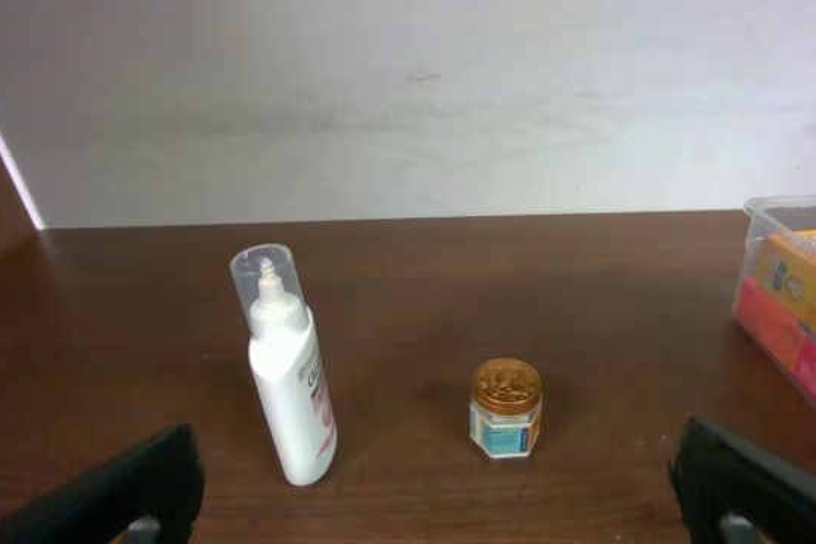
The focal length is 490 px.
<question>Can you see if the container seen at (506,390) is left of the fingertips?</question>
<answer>no</answer>
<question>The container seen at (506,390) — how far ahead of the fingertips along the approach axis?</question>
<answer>0.152 meters or so.</answer>
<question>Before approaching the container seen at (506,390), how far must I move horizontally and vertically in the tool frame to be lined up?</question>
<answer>Go 0.038 meters right and 0.112 meters down.</answer>
